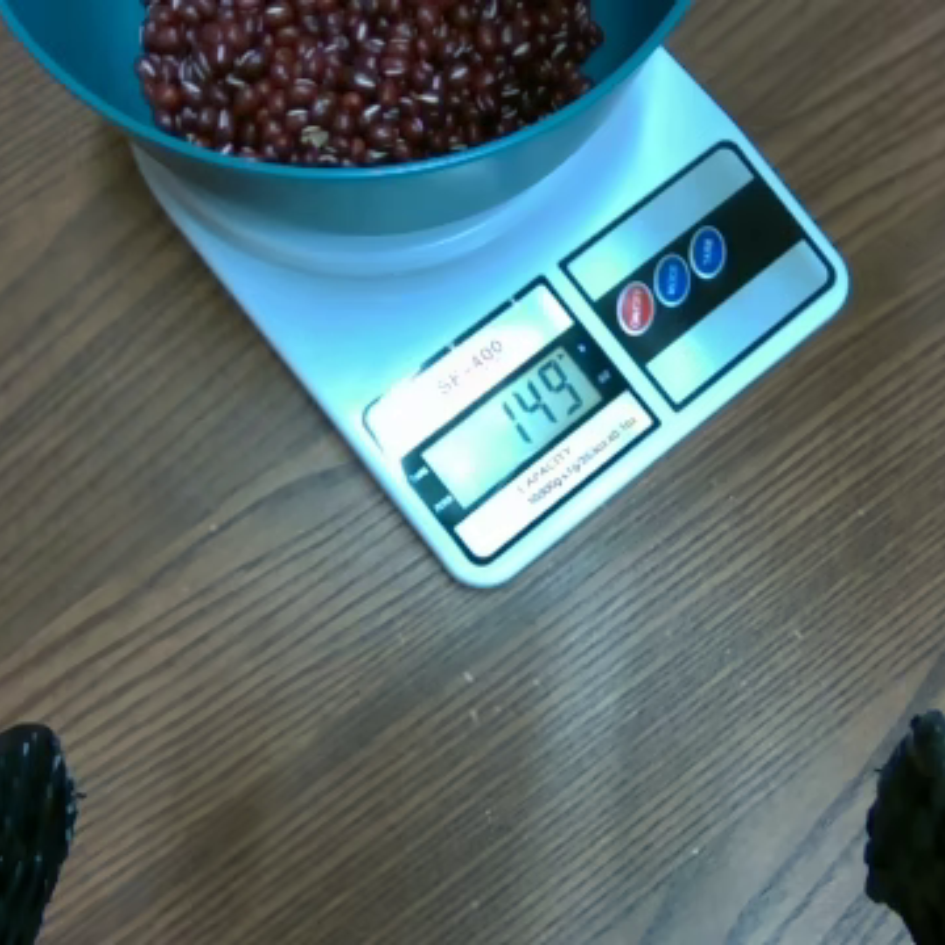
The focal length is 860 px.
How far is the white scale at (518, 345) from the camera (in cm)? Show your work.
Physical span ≈ 15.0 cm
Edges: (303, 382), (689, 78)
Span in the image = √((689 - 303)² + (382 - 78)²) = 491 px
Distance = focal length · physical span / span in the image = 860 · 15.0 / 491 = 26.3 cm
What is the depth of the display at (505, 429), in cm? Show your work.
Physical span ≈ 5.1 cm
Edges: (442, 479), (581, 372)
Span in the image = √((581 - 442)² + (479 - 372)²) = 175 px
Distance = focal length · physical span / span in the image = 860 · 5.1 / 175 = 25.1 cm
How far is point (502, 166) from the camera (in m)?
0.185
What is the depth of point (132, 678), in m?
0.245
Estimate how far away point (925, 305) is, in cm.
27.3
